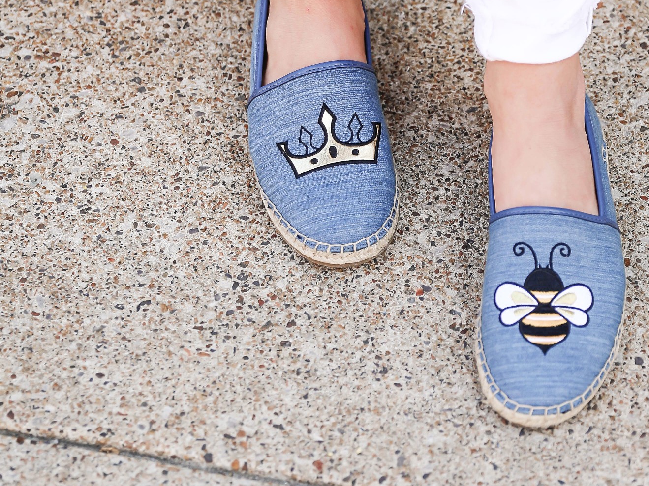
the blue denim espadrille shoe @ (552, 302) depth estimate = 37.9 inches.
true width of the blue denim espadrille shoe @ (552, 302) = 3.2 inches.
